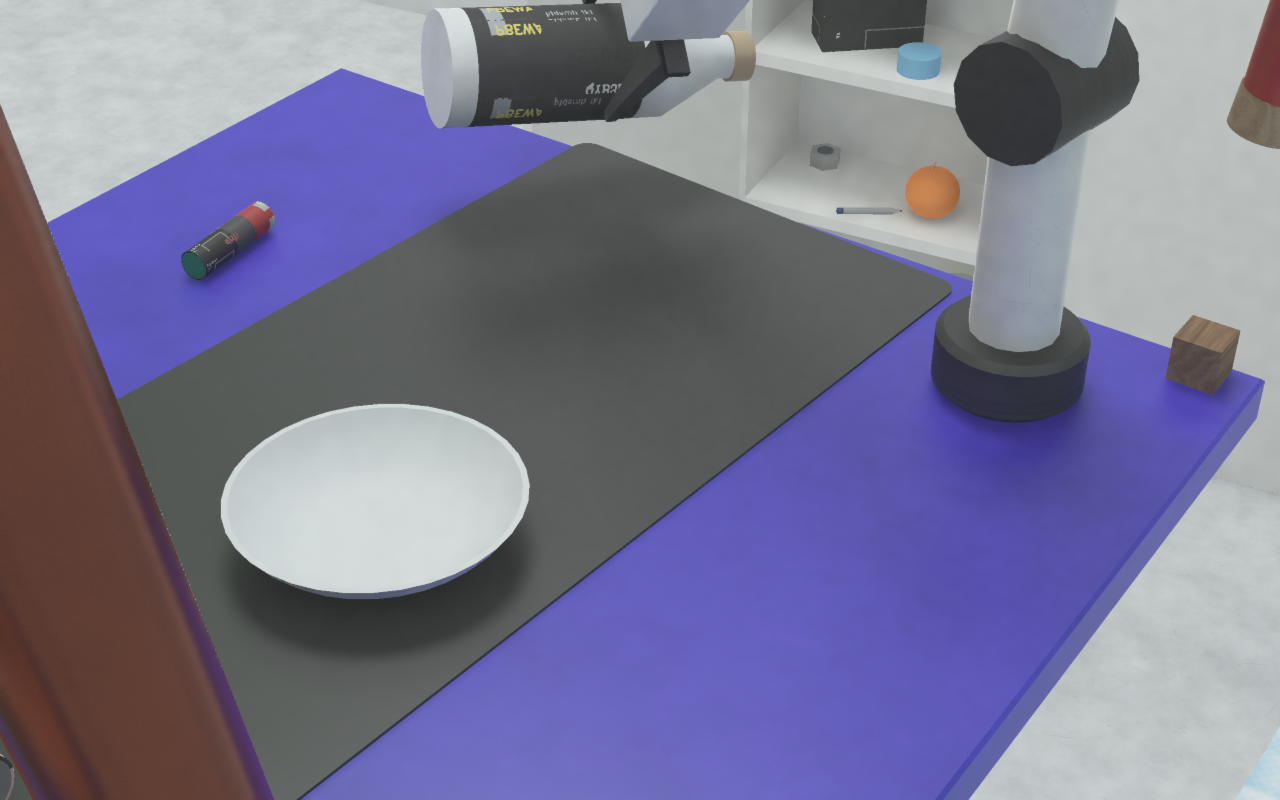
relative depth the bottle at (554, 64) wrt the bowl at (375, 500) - 17.1 cm
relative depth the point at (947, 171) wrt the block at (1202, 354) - 153.1 cm
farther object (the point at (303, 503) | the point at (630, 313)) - the point at (630, 313)
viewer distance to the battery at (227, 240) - 110.6 cm
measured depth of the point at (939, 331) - 99.9 cm
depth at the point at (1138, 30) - 221.4 cm
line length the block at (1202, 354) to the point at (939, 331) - 13.7 cm
